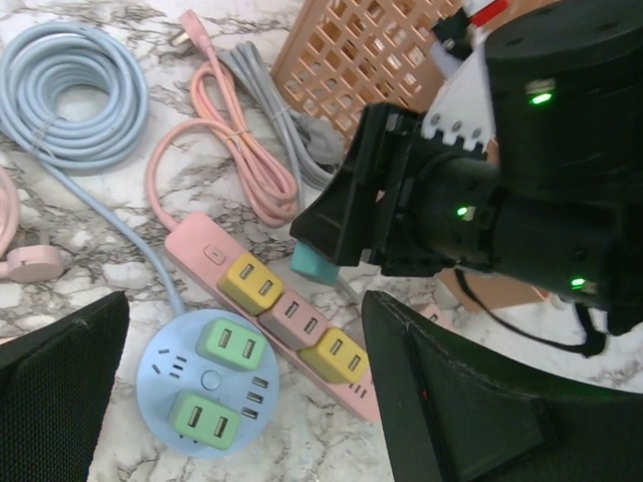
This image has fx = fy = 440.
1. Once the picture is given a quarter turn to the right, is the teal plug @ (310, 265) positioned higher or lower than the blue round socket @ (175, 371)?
lower
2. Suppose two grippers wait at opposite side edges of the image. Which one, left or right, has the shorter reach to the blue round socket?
left
